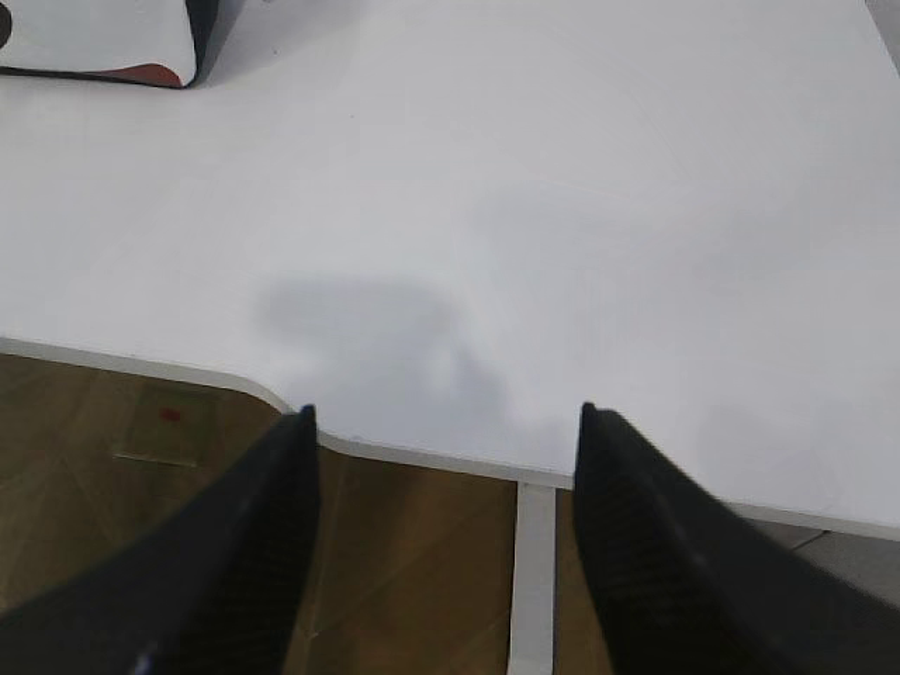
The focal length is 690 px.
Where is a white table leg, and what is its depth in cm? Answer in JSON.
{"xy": [536, 523], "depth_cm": 119.0}
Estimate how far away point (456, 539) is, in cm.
116.5
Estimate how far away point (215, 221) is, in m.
0.397
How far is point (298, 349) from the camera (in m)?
0.363
